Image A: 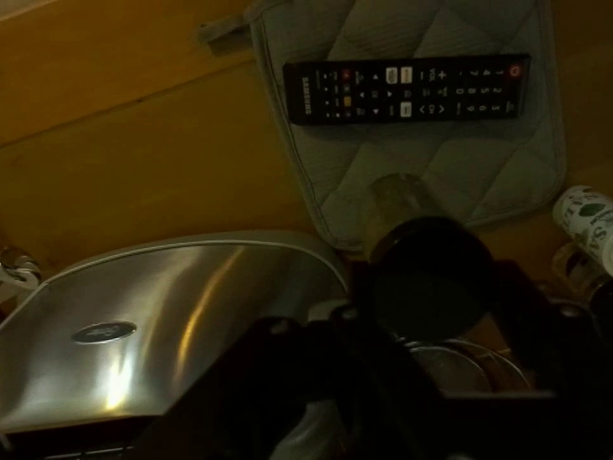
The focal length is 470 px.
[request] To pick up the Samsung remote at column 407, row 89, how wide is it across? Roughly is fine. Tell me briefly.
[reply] Best guess: 42 millimetres.
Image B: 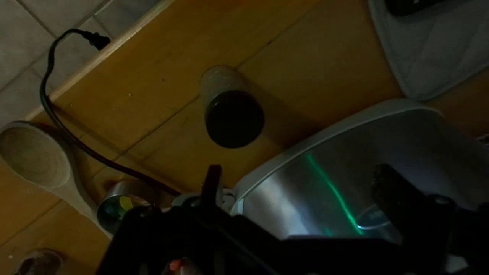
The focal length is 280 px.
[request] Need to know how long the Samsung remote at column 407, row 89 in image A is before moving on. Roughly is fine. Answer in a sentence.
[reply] It's 171 millimetres long.
